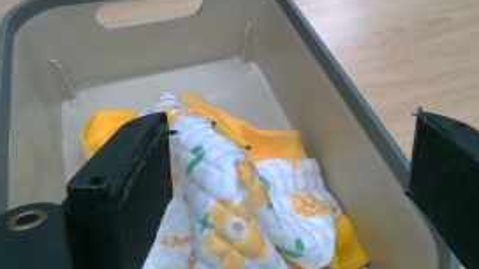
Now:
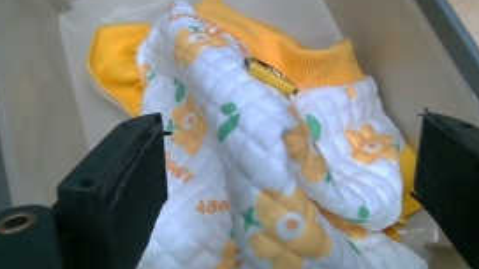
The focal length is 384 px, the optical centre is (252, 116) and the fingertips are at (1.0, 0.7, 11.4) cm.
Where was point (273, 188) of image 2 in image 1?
[225, 198]
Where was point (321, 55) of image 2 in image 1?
[274, 135]
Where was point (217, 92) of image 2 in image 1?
[189, 141]
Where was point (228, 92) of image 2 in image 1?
[197, 140]
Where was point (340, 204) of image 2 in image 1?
[279, 232]
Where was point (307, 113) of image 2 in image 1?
[259, 174]
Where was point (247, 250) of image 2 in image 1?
[201, 249]
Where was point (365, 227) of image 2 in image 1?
[303, 267]
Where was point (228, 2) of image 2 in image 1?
[204, 99]
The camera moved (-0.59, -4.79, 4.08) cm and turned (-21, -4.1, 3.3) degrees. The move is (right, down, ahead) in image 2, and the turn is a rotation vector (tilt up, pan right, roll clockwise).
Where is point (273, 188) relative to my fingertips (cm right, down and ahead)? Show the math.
Match in image 1: (225, 198)
Lens distortion: small
With the camera's turn undone = (225, 198) rotated by (21, 4.1, -3.3) degrees = (254, 56)
Parallax in y = 56 − 188 = -132 px
Pixels from centre = 56 − 116 = -60 px
Depth = (focal length × move down − pixels from centre × move ahead) / parallax = (384 × (-4.79) − (-60) × 4.08) / (-132) = (-1839.36 − (-244.8)) / (-132) = -1594.56 / (-132) = 12.1 cm
Right of the camera = (x − centre x) × depth / focal length = (273 − 252) × 12.1 / 384 = 0.7 cm
Down from the camera = (y − centre y) × depth / focal length = (188 − 116) × 12.1 / 384 = 2.3 cm
Offset = (right, down, depth) − fingertips = (0.7, 2.3, 12.1) − (1.0, 0.7, 11.4) = (-0.3, 1.6, 0.7) cm
Would closing now pinch that exact spot? maybe
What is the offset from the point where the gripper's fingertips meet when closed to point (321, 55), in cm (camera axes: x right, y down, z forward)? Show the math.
Match in image 1: (274, 135)
Lens distortion: small
With the camera's turn undone = (274, 135) rotated by (21, 4.1, -3.3) degrees = (301, -13)
Parallax in y = -13 − 55 = -68 px
Pixels from centre = -13 − 116 = -129 px
Depth = (focal length × move down − pixels from centre × move ahead) / parallax = (384 × (-4.79) − (-129) × 4.08) / (-68) = (-1839.36 − (-526.32)) / (-68) = -1313.04 / (-68) = 19.3 cm
Right of the camera = (x − centre x) × depth / focal length = (321 − 252) × 19.3 / 384 = 3.5 cm
Down from the camera = (y − centre y) × depth / focal length = (55 − 116) × 19.3 / 384 = -3.1 cm
Offset = (right, down, depth) − fingertips = (3.5, -3.1, 19.3) − (1.0, 0.7, 11.4) = (2.5, -3.8, 7.9) cm
Would closing now pinch that exact spot? no
